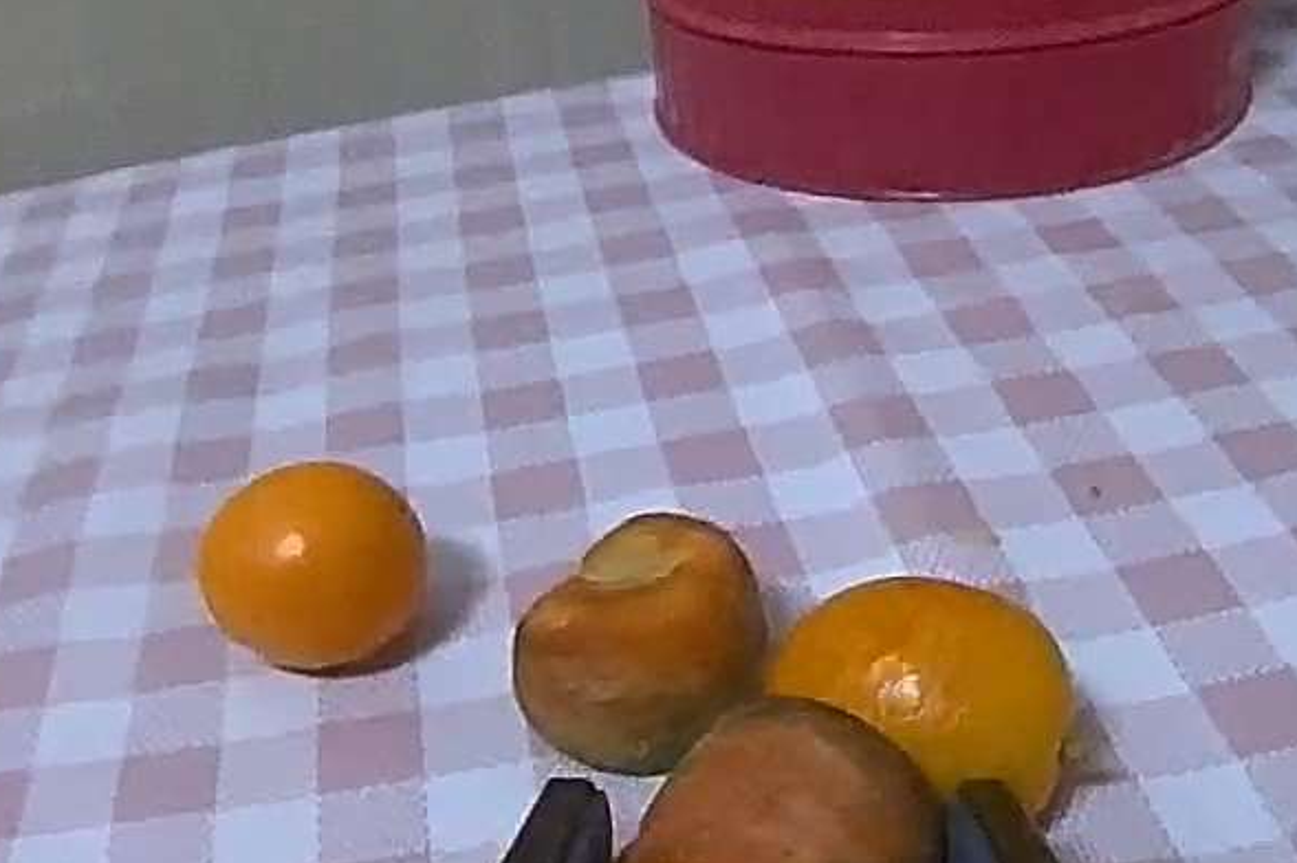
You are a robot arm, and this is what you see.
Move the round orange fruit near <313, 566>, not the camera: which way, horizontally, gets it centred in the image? right
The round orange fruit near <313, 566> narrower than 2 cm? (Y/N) N
